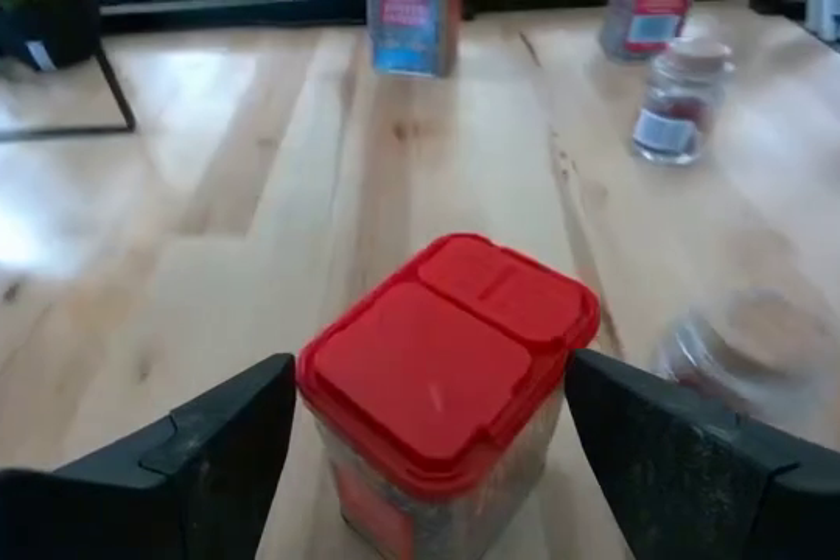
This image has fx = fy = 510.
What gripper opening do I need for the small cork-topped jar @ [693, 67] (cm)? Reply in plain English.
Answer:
Probably around 3.7 cm.
